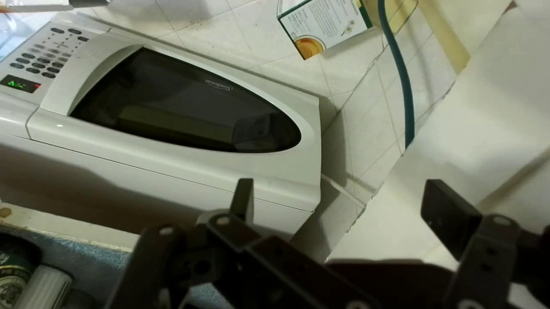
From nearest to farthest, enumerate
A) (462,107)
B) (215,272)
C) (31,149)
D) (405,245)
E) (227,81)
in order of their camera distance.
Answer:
(215,272) < (462,107) < (405,245) < (31,149) < (227,81)

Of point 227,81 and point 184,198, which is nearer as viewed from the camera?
point 184,198

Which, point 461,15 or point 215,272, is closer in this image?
point 215,272

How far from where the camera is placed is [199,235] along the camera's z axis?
11.4 cm

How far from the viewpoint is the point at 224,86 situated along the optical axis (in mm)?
525

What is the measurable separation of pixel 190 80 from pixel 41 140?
22.1 cm

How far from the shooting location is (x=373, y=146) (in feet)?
1.579

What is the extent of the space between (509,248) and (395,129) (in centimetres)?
36.7

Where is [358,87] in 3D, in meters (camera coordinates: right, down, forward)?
(0.155, -0.132, 0.609)

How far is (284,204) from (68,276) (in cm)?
29.8

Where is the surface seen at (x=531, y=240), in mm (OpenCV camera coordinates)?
(90, 30, 112)

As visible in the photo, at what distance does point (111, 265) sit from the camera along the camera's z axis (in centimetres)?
39.0

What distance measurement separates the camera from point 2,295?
31.6 centimetres

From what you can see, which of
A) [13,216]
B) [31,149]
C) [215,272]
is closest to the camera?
[215,272]

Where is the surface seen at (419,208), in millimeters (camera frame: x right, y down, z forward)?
(104, 39, 232)

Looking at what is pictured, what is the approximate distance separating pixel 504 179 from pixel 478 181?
0.63 inches

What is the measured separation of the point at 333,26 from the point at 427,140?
287mm

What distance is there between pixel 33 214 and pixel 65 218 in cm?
3.0

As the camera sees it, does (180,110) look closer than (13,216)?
No

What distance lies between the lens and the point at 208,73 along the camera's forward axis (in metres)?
0.532

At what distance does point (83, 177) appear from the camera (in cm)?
42.2

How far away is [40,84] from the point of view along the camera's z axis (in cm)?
39.6

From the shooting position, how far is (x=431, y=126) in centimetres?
22.0
